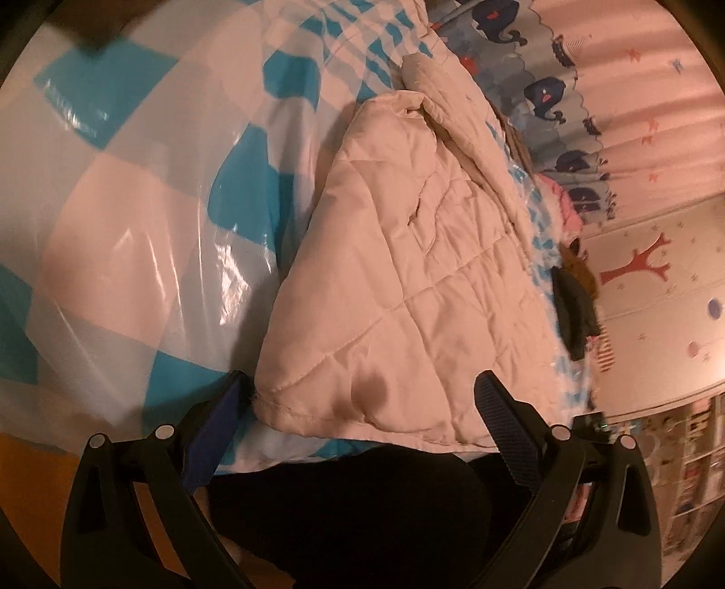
From the lens, the point at (176, 353) is about 7.9 cm away.
From the lens, the point at (158, 115) is about 6.5 cm away.
From the lens, the point at (266, 326) is about 10.6 cm away.
From the lens, the point at (254, 325) is about 10.2 cm away.
From the lens, the point at (218, 243) is about 9.0 cm away.
From the lens, the point at (159, 370) is about 7.3 cm away.
